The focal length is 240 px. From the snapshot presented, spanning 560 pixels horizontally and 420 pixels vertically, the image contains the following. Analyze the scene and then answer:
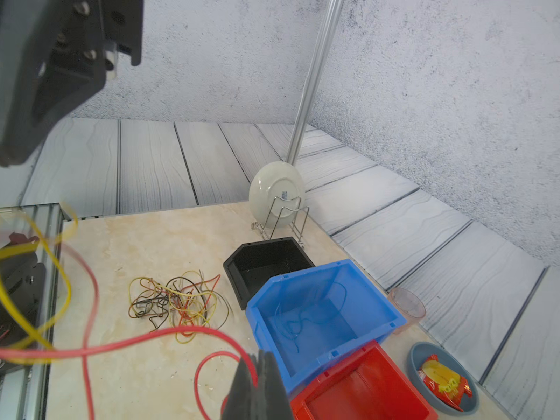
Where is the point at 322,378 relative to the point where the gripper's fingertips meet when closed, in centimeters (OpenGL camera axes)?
(7.0, -17.3, -24.5)

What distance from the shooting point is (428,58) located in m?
0.54

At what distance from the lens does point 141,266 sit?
48.6 cm

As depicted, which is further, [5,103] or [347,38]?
[347,38]

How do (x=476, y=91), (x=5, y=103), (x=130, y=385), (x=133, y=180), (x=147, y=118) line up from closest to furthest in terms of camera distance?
(x=5, y=103), (x=130, y=385), (x=476, y=91), (x=147, y=118), (x=133, y=180)

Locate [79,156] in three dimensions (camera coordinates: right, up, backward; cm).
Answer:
(-47.8, 11.9, -52.2)

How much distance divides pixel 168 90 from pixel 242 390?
64.6cm

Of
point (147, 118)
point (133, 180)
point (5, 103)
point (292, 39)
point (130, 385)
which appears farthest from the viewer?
point (292, 39)

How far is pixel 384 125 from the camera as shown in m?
0.63

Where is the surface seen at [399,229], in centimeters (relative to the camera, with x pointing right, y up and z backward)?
(29.3, -4.7, -61.6)

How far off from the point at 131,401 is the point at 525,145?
28.75 inches

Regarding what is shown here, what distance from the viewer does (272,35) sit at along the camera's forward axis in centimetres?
63.9

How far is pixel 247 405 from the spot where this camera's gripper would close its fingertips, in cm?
2.9

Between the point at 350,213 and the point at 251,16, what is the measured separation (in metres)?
0.54

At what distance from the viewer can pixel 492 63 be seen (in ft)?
1.53

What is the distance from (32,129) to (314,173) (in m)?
0.77

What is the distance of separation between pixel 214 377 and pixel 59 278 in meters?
0.35

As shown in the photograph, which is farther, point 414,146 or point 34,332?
point 414,146

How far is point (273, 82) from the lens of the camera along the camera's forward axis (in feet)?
2.34

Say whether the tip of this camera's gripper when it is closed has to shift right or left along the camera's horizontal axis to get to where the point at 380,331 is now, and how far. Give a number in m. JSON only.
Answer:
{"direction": "right", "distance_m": 0.170}

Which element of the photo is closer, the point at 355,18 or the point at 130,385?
the point at 130,385

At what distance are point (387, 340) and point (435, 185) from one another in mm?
329

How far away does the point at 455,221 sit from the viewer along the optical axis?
52.6 cm

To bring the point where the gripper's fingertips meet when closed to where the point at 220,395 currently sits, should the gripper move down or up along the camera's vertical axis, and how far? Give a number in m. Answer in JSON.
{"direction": "down", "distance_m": 0.215}

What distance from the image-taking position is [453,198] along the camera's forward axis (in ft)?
1.73

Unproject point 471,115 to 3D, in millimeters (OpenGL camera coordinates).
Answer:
(358, 166, -495)

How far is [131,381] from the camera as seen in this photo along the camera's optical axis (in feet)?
1.07
